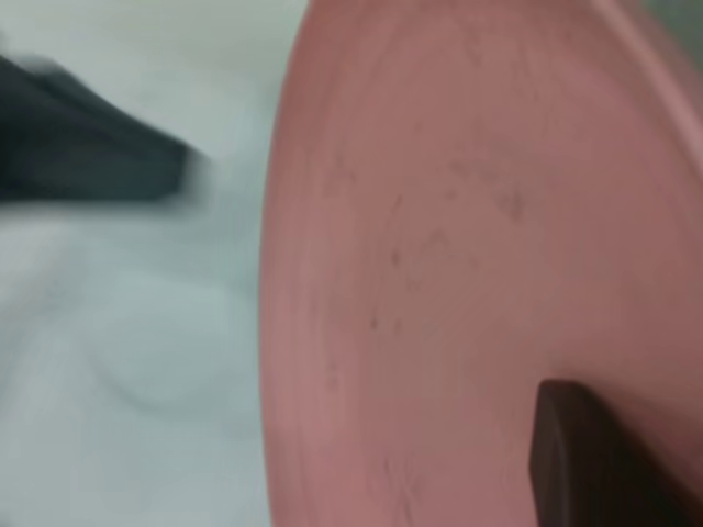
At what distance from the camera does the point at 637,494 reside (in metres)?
0.09

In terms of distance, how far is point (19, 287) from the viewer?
0.50 meters

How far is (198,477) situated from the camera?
1.208 feet

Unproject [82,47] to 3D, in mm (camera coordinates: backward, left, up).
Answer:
(-559, 218, 184)

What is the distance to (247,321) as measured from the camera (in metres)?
0.39

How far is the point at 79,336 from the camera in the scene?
453mm

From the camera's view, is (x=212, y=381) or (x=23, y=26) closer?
(x=212, y=381)

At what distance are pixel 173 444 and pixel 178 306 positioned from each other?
84 millimetres

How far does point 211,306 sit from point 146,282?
62 millimetres

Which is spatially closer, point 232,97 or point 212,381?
point 212,381

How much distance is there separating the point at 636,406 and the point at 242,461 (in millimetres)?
278

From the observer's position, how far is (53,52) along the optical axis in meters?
0.58

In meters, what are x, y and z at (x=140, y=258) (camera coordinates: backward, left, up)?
(-0.450, 0.138, 0.007)

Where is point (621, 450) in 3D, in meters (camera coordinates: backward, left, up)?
(-0.100, -0.041, -0.027)

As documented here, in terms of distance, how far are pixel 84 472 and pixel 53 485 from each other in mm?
26

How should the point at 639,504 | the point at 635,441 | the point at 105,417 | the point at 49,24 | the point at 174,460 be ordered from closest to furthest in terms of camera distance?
the point at 639,504
the point at 635,441
the point at 174,460
the point at 105,417
the point at 49,24

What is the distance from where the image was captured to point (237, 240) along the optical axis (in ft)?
1.35

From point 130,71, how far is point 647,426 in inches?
19.42

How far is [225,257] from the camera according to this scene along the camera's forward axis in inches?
16.20

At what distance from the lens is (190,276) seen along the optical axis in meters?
0.42

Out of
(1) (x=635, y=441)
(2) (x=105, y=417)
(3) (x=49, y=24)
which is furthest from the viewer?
(3) (x=49, y=24)

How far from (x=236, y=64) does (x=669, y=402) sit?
41.0 cm

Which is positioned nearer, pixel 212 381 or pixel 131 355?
pixel 212 381
